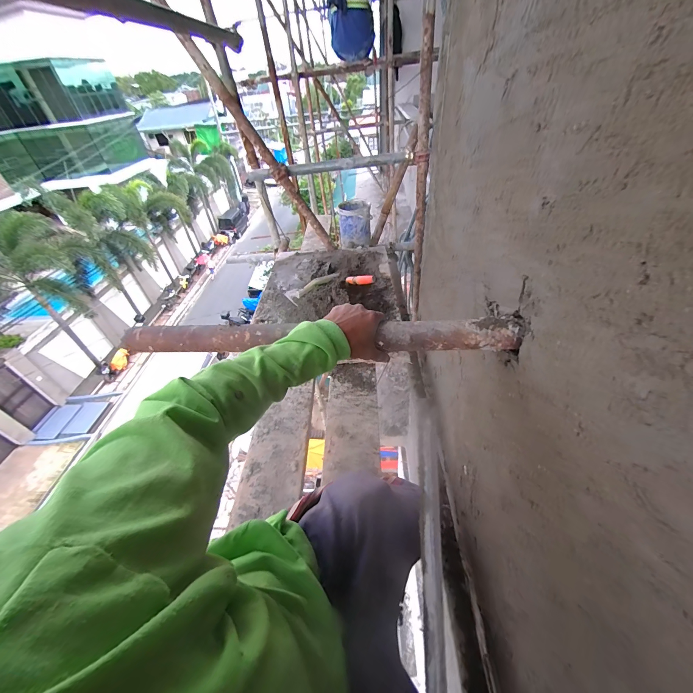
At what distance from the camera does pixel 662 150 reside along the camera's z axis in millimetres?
212

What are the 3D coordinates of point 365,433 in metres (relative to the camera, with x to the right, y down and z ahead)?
(0.051, 0.232, 0.815)

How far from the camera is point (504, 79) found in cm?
43.0

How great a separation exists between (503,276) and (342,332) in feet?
0.88

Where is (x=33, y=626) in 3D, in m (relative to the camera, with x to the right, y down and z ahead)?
(-0.117, 0.105, 0.114)

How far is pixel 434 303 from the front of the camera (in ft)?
3.10

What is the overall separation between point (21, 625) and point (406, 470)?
206.2cm

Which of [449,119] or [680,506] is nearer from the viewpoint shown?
[680,506]

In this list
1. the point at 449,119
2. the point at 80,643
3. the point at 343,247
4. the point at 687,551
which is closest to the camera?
the point at 80,643

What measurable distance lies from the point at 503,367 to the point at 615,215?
26.7cm

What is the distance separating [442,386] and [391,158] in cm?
113.5

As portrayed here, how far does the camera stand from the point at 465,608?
62.3cm

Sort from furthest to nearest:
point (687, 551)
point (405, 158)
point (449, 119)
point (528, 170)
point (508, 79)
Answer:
point (405, 158), point (449, 119), point (508, 79), point (528, 170), point (687, 551)

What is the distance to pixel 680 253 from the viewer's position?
202 mm

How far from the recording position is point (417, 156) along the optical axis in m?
1.38

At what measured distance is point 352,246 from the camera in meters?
1.62

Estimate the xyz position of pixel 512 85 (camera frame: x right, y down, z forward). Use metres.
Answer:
(0.225, -0.354, 0.412)

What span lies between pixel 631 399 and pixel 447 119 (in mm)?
734

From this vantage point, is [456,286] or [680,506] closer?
[680,506]

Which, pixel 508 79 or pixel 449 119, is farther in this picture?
pixel 449 119

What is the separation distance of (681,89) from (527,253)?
201 millimetres

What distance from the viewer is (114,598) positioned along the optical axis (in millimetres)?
138

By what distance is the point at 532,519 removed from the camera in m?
0.42
